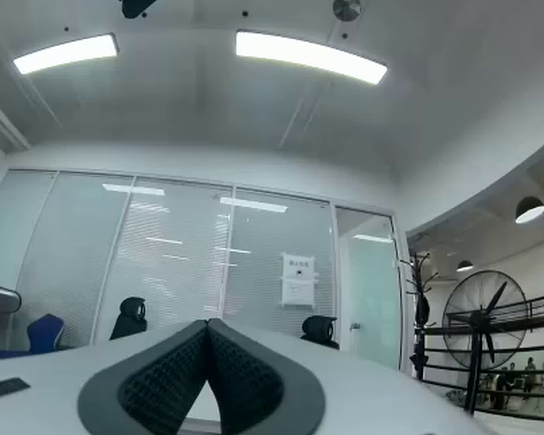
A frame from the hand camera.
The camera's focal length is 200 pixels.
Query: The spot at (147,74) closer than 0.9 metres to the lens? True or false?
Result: false
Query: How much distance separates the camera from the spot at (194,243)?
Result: 1.73 metres
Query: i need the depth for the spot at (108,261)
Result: 1.41 metres
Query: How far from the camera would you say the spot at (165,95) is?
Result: 2.19 metres
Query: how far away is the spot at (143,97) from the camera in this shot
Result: 2.12 metres
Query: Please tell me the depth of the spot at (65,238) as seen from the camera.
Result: 1.33 metres
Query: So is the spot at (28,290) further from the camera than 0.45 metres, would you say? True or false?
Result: true
